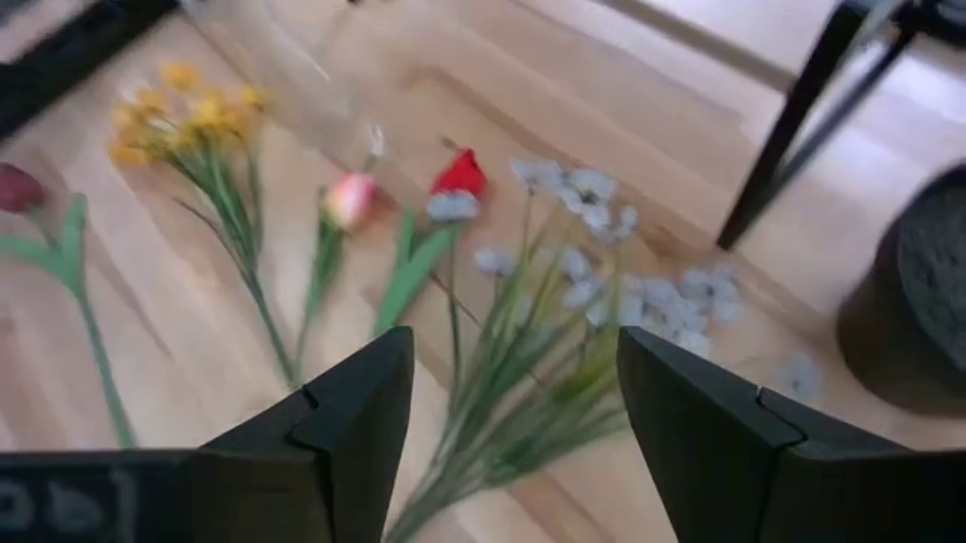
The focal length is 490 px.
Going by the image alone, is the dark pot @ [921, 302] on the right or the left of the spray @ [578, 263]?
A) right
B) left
A

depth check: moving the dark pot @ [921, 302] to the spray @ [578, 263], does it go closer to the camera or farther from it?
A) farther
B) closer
A

